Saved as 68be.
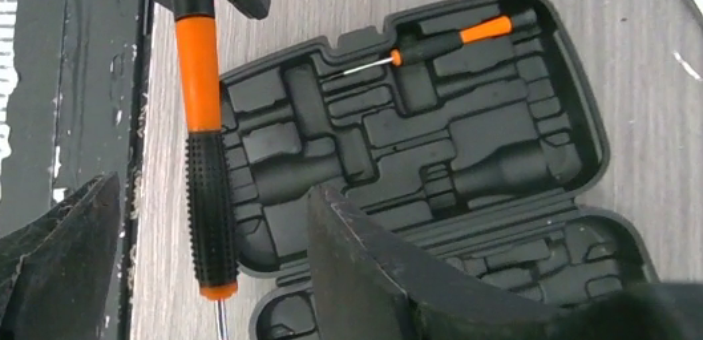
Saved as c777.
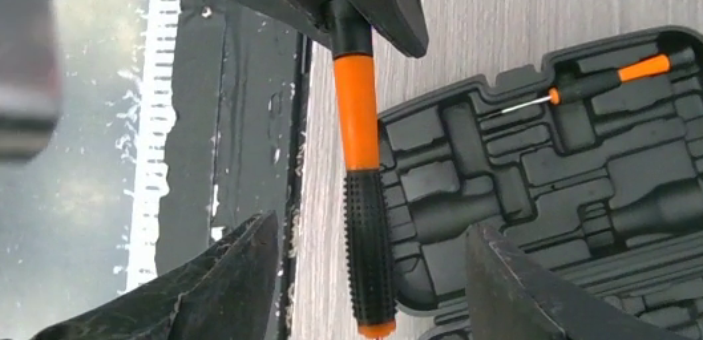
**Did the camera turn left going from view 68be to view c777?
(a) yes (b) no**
(a) yes

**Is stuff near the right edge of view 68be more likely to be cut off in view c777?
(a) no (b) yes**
(b) yes

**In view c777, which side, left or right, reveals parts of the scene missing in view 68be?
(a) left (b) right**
(a) left

